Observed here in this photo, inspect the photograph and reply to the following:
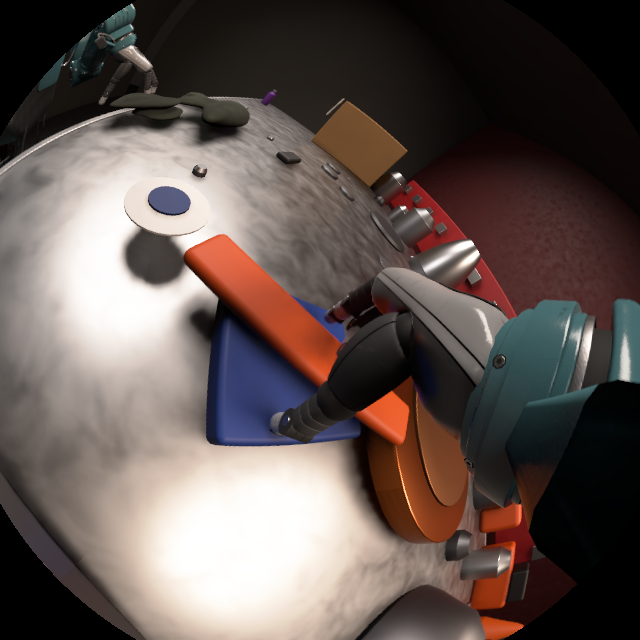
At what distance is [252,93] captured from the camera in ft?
5.301

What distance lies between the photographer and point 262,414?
138 mm

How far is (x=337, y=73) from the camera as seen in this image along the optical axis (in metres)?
1.455

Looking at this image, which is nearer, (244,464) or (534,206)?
(244,464)

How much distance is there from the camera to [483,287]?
92.2 cm

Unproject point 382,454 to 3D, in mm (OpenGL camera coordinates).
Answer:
(66, -142, -199)

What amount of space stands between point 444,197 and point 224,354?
2.858 metres

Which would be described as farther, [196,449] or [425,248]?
[425,248]

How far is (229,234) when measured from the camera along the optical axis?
24.3 cm

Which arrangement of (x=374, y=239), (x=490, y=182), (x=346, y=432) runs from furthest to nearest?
1. (x=490, y=182)
2. (x=374, y=239)
3. (x=346, y=432)

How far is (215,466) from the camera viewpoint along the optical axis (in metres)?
0.124

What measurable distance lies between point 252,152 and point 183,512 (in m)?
0.622

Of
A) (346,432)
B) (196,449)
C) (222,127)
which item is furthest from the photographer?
(222,127)

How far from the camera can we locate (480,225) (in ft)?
5.271

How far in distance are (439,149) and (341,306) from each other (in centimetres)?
361.2

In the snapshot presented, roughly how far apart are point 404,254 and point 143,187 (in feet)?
3.291

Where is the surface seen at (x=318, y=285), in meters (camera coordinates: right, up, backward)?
(-0.002, 0.051, -0.323)

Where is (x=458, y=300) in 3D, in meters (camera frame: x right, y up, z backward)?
(0.047, 0.007, -0.065)

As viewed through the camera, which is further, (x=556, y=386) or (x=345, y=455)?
(x=345, y=455)

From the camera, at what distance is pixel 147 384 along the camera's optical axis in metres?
0.119

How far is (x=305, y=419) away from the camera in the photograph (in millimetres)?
104

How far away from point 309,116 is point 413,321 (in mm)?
3189

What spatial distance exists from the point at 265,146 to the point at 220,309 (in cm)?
58.5
